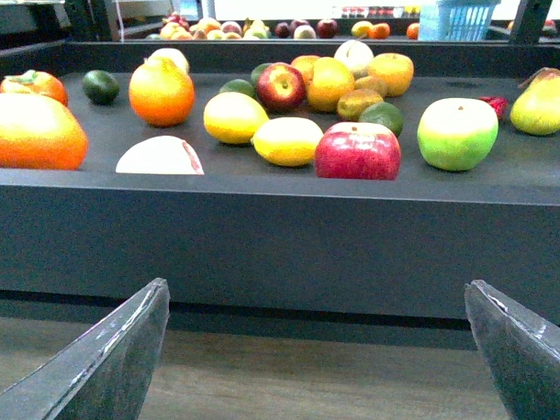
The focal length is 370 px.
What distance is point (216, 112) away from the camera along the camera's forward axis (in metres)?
0.456

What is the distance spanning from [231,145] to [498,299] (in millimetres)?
419

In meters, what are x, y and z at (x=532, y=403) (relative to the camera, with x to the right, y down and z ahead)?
(0.054, 0.041, 0.076)

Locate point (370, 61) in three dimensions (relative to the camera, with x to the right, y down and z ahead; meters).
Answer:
(0.170, -0.279, 0.683)

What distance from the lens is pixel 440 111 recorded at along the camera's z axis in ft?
1.252

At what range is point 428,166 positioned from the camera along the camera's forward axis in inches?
16.07

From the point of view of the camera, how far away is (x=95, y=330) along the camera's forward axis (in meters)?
0.076

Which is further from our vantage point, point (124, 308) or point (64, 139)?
point (64, 139)

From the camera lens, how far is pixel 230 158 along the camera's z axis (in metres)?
0.442

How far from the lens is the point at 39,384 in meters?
0.062

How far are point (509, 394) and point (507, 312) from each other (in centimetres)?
1.9

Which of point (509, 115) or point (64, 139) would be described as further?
point (509, 115)

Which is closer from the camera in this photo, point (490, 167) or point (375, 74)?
point (490, 167)

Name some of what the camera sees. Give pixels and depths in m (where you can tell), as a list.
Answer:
- red apple (358, 151): 0.309 m
- green apple (456, 132): 0.366 m
- pale pink fruit (159, 159)
- pear (542, 105): 0.480 m

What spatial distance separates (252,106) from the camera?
1.511 ft

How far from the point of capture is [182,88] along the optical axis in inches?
20.58

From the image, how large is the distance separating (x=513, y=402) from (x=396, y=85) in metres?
0.661

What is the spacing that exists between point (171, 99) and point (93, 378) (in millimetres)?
500
